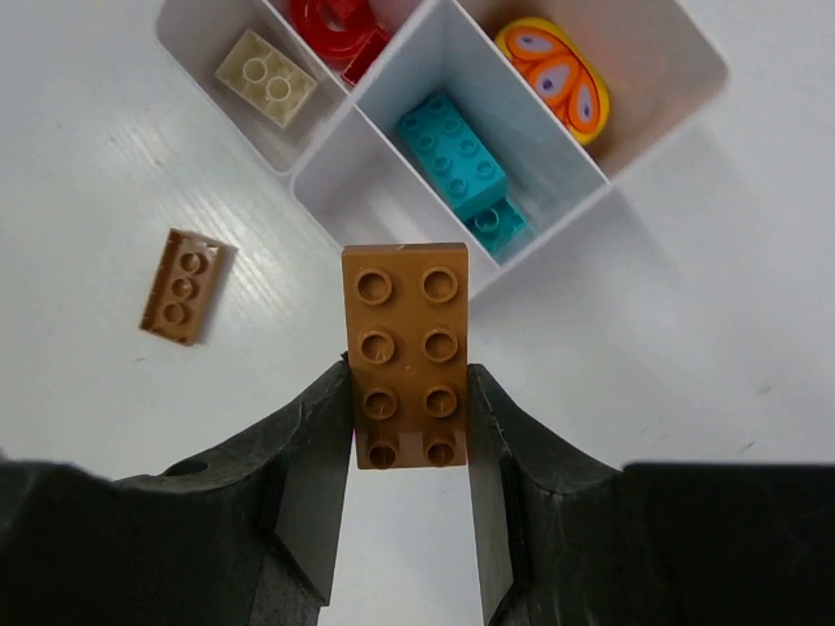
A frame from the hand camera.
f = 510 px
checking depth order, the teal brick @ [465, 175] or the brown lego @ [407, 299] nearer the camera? brown lego
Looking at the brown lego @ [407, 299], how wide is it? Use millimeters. 31
